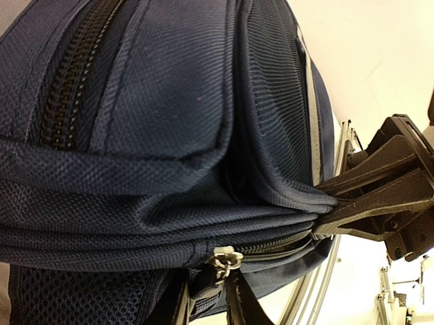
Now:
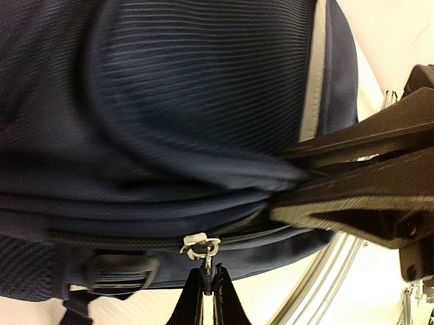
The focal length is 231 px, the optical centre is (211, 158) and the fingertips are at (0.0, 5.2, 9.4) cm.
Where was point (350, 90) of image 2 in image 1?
[331, 134]
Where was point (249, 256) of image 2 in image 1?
[282, 271]
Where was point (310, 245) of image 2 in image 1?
[316, 259]
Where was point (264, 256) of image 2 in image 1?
[290, 271]
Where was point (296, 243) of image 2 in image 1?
[307, 259]
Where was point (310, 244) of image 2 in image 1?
[316, 258]
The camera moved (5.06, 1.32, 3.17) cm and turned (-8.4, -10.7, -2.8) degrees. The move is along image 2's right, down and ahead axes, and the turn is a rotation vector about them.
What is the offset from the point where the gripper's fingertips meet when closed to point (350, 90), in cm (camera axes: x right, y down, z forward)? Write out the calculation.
Same point in image 1: (331, 134)
Lens distortion: too large to triangulate
Depth by eye ≈ 14.3 cm
Right of the camera ≈ 10.2 cm
Down from the camera ≈ -5.0 cm
From the fingertips = (right, down, depth) − fingertips = (10.2, -5.0, 14.3) − (0.0, 5.2, 9.4) = (10.2, -10.2, 4.9) cm
Between the fingers? no
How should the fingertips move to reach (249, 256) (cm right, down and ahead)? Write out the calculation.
Same point in image 1: (282, 271)
Lens distortion: too large to triangulate
Depth by eye ≈ 10.9 cm
Right of the camera ≈ 2.0 cm
Down from the camera ≈ 5.0 cm
From the fingertips = (right, down, depth) − fingertips = (2.0, 5.0, 10.9) − (0.0, 5.2, 9.4) = (2.0, -0.2, 1.5) cm
Between the fingers? maybe
